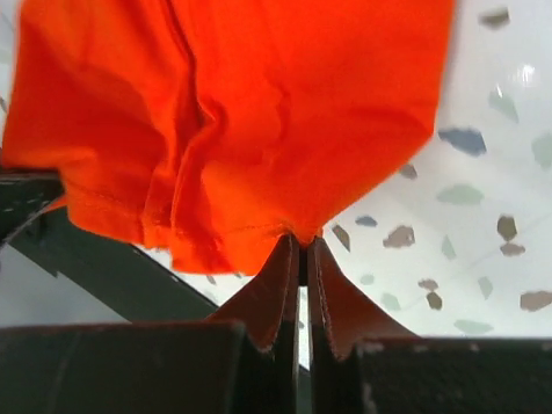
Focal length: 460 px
How far off is point (x=340, y=288) from whoever took this picture? Answer: 97 mm.
Answer this for the image: point (x=398, y=252) closer to the camera than point (x=202, y=41)? Answer: No.
Seen from the camera, which is farther off, point (x=338, y=227) or point (x=435, y=84)? Answer: Point (x=338, y=227).
What distance separates point (x=362, y=281) from the camera? Answer: 264 mm.
